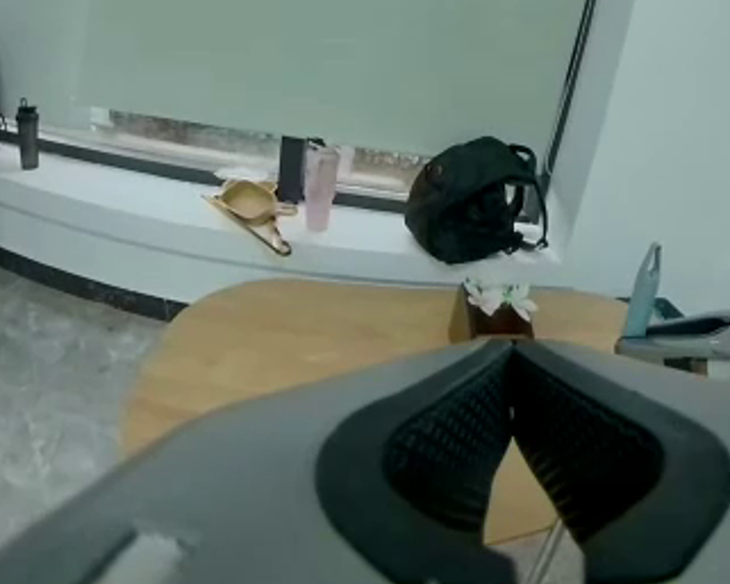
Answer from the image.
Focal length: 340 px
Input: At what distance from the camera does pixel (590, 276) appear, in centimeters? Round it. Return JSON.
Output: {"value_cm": 104}
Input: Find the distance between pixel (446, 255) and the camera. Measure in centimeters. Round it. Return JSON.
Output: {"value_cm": 97}
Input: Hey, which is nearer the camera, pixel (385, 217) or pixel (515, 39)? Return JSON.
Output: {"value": "pixel (515, 39)"}
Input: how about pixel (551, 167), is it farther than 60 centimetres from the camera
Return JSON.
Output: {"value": true}
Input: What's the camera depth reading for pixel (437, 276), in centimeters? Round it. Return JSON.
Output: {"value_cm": 106}
